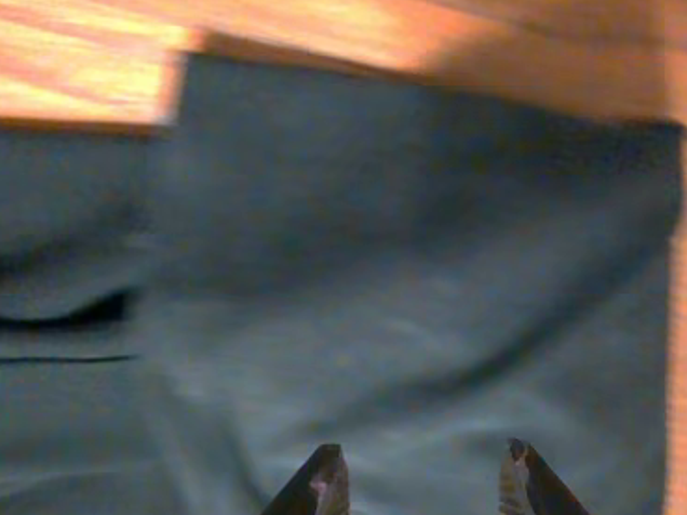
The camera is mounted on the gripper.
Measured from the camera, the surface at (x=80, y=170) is eight inches away.
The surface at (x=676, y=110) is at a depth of eight inches.
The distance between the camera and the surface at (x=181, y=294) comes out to eight inches.
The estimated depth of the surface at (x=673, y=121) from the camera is eight inches.
